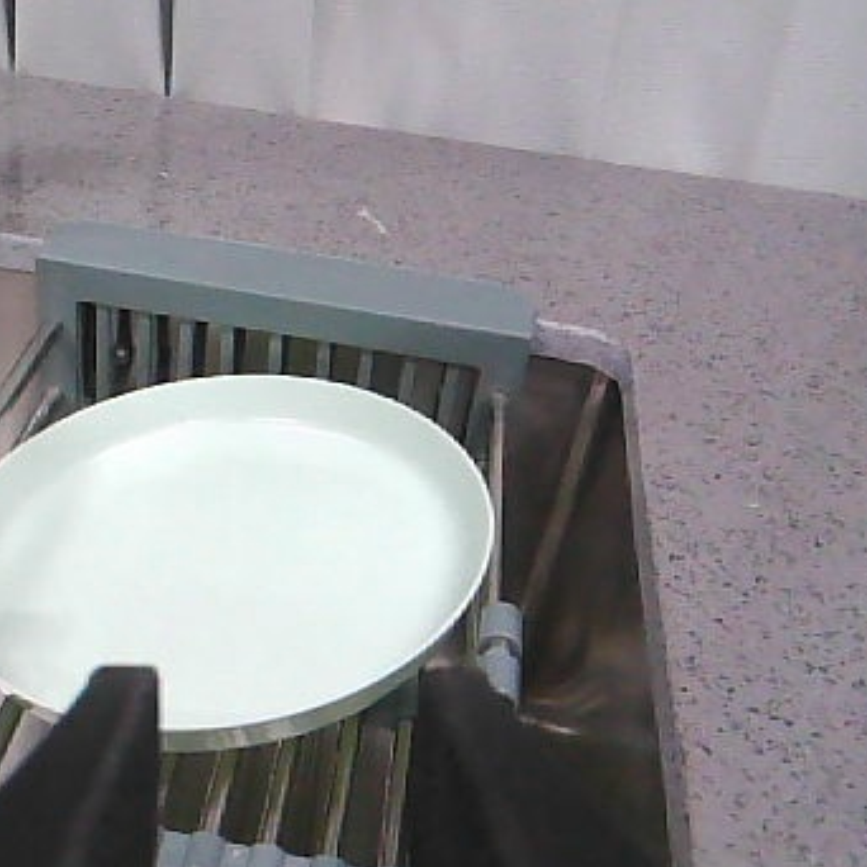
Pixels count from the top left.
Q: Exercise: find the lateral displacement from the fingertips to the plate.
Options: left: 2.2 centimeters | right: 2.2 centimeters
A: left: 2.2 centimeters
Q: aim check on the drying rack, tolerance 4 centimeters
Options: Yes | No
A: No
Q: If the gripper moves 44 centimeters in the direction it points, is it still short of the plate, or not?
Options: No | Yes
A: No
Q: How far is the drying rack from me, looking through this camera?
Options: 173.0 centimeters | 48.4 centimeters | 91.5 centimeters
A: 48.4 centimeters
